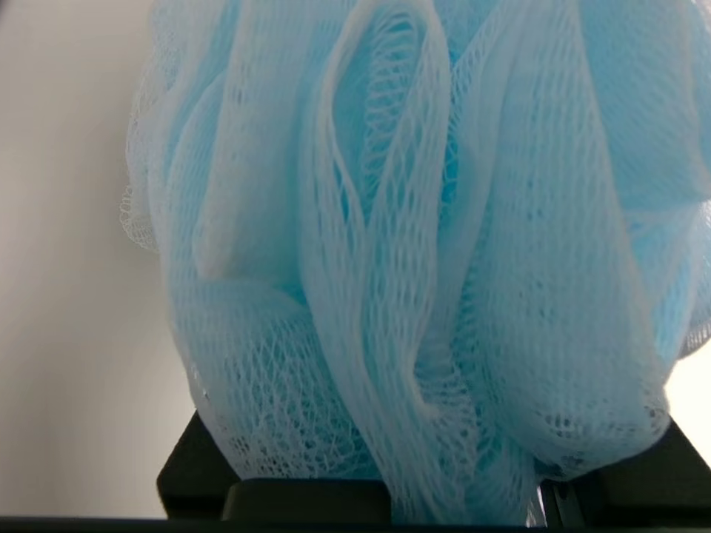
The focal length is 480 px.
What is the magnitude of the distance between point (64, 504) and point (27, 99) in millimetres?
151

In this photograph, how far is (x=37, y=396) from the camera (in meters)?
0.180

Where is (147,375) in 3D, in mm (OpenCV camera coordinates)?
(-77, 41, 180)

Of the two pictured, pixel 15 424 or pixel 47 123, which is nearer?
pixel 47 123

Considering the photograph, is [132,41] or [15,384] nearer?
[132,41]

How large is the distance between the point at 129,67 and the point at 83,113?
0.021 m

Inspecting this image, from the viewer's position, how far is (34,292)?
0.171m

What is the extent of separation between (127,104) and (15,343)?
9.5 centimetres

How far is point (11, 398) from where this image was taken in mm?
179

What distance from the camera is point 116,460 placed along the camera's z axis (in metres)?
0.187

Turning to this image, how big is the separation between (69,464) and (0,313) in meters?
0.063

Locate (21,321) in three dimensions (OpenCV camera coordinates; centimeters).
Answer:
(-11.9, 2.0, 17.3)

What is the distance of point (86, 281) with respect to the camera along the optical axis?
171 millimetres

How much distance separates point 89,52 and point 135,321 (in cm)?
9.0

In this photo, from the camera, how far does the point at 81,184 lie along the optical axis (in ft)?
0.538

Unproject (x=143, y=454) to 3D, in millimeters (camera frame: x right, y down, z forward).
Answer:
(-82, 73, 187)

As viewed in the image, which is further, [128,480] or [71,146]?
[128,480]

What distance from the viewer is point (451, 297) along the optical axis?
0.264 ft

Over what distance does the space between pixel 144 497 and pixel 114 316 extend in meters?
0.075

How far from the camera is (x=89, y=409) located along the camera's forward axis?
18.2cm

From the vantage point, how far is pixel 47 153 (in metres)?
0.161
